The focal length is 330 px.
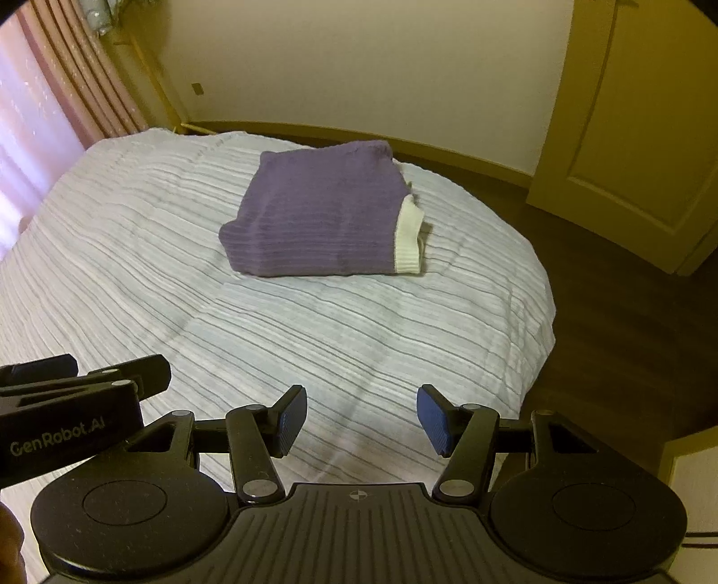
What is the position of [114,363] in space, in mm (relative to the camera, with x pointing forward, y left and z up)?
(456, 422, -91)

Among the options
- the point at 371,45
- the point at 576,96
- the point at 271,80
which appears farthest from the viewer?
the point at 271,80

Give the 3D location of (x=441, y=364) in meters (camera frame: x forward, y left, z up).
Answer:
(0.381, -0.095, -0.063)

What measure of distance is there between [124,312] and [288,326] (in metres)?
0.342

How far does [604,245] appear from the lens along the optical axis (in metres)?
1.231

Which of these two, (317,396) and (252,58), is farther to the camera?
(252,58)

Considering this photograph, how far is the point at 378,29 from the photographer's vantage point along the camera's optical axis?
1002mm

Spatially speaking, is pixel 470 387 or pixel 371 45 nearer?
pixel 470 387

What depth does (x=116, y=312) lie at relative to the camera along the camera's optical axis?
501 millimetres

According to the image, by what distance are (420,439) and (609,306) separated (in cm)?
125.3

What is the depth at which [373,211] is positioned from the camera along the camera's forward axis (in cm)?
43.7

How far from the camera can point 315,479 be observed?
0.330m

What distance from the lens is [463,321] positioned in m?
0.407

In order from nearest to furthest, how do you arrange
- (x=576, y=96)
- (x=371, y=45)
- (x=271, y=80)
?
1. (x=576, y=96)
2. (x=371, y=45)
3. (x=271, y=80)

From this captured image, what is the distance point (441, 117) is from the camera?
51.76 inches

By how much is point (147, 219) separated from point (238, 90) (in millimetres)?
1513

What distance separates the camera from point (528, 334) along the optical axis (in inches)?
16.09

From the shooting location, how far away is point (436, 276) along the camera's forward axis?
0.438 meters

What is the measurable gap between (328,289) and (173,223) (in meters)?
0.370

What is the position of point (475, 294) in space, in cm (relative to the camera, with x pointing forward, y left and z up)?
(42.4, -15.2, 2.0)

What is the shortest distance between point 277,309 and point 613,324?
1312mm

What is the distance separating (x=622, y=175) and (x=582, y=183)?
0.186 m
